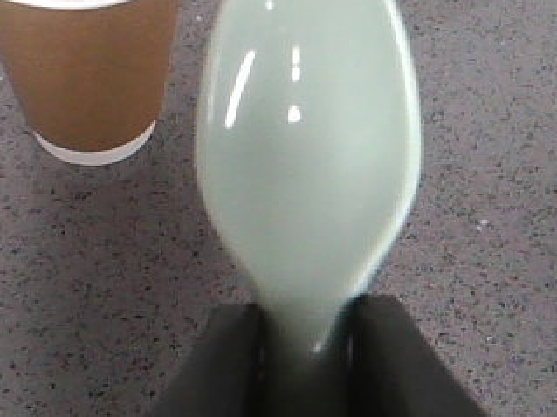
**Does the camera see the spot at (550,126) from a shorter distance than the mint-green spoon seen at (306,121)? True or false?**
False.

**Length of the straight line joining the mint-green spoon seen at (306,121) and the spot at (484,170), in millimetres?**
318 millimetres.

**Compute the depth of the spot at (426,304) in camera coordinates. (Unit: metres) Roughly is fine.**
0.39 metres.

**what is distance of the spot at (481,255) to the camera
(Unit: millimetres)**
404 millimetres.

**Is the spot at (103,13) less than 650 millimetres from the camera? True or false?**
True.

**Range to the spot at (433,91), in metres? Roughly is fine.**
0.44 metres.

